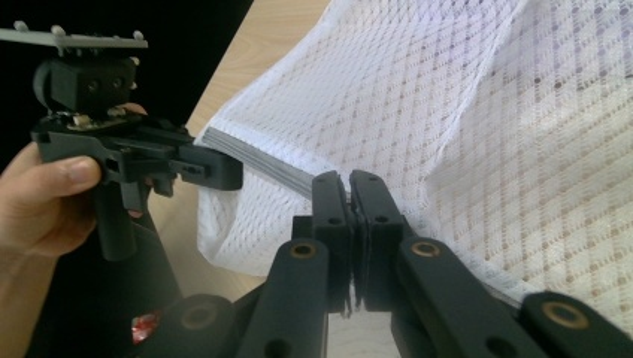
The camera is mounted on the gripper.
**Question:** How far away from the viewer does point (526, 148) sit? Answer in metres.
**Answer:** 0.136m

**Question:** How far from point (493, 23) is point (105, 94)? Answer in metres.
**Answer:** 0.239m

**Question:** Answer this for the image: point (105, 94) closer to the camera than point (223, 284)? Return a boolean.
**Answer:** true

**Question:** How much extra depth does point (45, 182) have over point (465, 158)? Answer in metres.
**Answer:** 0.037m

**Question:** How far is point (512, 155) from where the picture was taken? Answer in metres.
**Answer:** 0.138m

